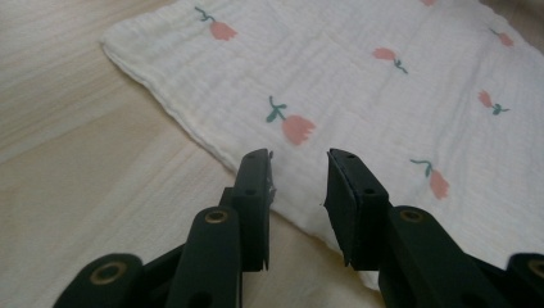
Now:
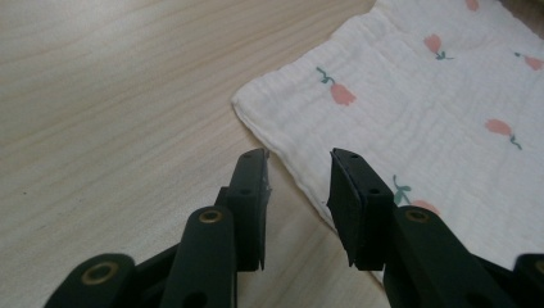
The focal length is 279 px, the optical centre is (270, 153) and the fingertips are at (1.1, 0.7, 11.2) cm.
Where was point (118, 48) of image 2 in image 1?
out of view
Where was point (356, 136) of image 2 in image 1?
[233, 67]
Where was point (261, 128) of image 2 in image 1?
[127, 62]
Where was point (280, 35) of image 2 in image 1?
out of view
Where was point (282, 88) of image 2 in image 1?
[155, 27]
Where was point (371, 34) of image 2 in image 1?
out of view
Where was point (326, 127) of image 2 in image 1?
[201, 59]
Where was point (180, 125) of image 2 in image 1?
[37, 62]
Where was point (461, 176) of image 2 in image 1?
[340, 96]
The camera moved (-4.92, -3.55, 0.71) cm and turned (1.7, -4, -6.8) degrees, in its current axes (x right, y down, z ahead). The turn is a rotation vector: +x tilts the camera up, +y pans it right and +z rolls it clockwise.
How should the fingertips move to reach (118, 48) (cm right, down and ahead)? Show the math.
In image 1: out of view, so can't triangulate
Depth by eye ≈ 13.2 cm
Right of the camera = (x - centre x) · depth / focal length = (118 - 270) · 13.2 / 279 = -7.2 cm
Down from the camera = (y - centre y) · depth / focal length = (48 - 153) · 13.2 / 279 = -5.0 cm
From the fingertips = (right, down, depth) - fingertips = (-7.2, -5.0, 13.2) - (1.1, 0.7, 11.2) = (-8.3, -5.7, 2.0) cm
Between the fingers? no
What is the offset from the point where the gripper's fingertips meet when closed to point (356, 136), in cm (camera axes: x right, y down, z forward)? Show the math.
In image 1: (233, 67)
Lens distortion: small
With the camera's turn undone = (233, 67) rotated by (-1.7, 4, 6.8) degrees = (263, 74)
Shift in x = 263 - 356 = -93 px
Pixels from centre = 263 - 270 = -7 px
Depth = (focal length · move right - pixels from centre · move ahead) / shift = (279 · (-4.92) - (-7) · 0.71) / (-93) = (-1372.68 - (-4.97)) / (-93) = -1367.71 / (-93) = 14.7 cm
Right of the camera = (x - centre x) · depth / focal length = (356 - 270) · 14.7 / 279 = 4.5 cm
Down from the camera = (y - centre y) · depth / focal length = (136 - 153) · 14.7 / 279 = -0.9 cm
From the fingertips = (right, down, depth) - fingertips = (4.5, -0.9, 14.7) - (1.1, 0.7, 11.2) = (3.4, -1.6, 3.5) cm
Between the fingers? no
